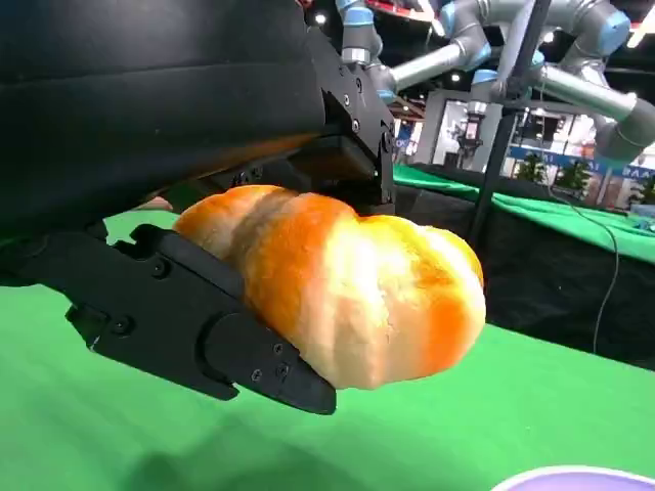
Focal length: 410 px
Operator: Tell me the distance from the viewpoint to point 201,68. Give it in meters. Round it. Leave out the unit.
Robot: 0.07
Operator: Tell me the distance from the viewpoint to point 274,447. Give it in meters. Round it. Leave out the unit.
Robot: 0.19
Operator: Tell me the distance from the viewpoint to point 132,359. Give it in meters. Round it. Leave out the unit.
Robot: 0.08
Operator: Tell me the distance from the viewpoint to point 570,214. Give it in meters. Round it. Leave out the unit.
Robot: 0.76
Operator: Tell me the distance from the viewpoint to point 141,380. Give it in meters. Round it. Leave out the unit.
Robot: 0.22
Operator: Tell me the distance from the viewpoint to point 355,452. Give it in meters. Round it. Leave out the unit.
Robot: 0.20
